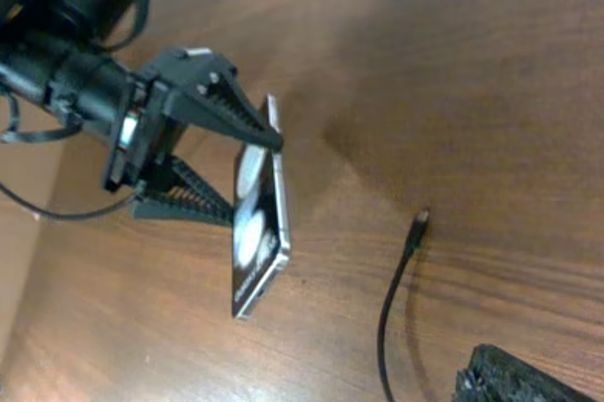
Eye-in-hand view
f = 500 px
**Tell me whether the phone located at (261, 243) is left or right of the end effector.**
Right.

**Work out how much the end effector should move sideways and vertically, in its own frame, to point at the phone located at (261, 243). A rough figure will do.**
2 centimetres to the right, 9 centimetres down.

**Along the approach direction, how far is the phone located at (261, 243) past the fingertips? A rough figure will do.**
About 18 centimetres.

